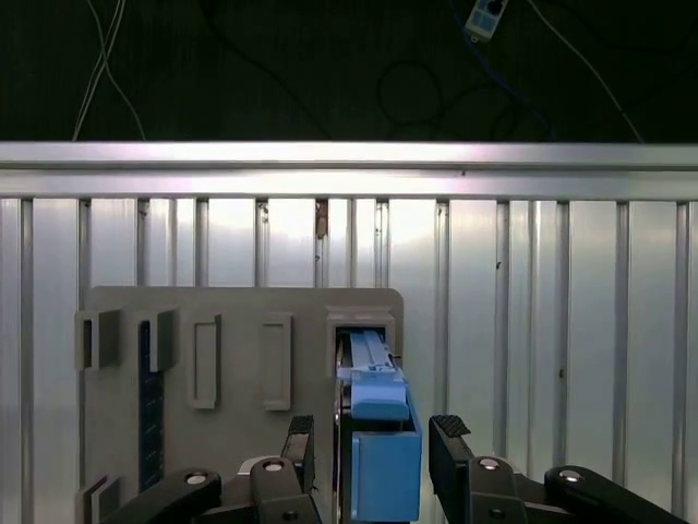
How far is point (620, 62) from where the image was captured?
3.595 ft

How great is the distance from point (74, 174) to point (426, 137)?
944mm

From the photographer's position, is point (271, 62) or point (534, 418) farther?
point (271, 62)

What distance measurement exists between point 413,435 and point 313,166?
0.660ft

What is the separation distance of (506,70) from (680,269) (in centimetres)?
97.6

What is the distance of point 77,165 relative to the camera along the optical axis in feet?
0.94

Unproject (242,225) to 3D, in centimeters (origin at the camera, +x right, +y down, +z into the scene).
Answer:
(-6.9, -2.7, 28.7)

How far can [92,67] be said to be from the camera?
1.12 metres

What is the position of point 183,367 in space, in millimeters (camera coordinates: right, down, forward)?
(-105, 65, 279)

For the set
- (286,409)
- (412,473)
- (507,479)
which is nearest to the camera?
(507,479)

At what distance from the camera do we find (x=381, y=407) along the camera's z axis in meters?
0.13

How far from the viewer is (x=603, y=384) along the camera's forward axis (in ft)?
0.93

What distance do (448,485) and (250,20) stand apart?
1.24 m

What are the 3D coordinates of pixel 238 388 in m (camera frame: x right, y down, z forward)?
(-0.070, 0.078, 0.278)

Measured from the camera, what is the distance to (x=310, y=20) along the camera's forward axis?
1102 millimetres

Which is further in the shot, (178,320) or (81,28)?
(81,28)

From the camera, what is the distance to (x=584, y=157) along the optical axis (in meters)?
0.28

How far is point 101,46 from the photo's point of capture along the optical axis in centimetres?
111.8

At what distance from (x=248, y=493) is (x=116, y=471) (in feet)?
0.74

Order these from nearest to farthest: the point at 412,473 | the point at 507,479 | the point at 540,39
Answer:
the point at 507,479
the point at 412,473
the point at 540,39

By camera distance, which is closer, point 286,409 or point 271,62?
point 286,409

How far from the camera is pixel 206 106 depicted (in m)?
1.11

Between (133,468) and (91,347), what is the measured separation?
8.6 cm
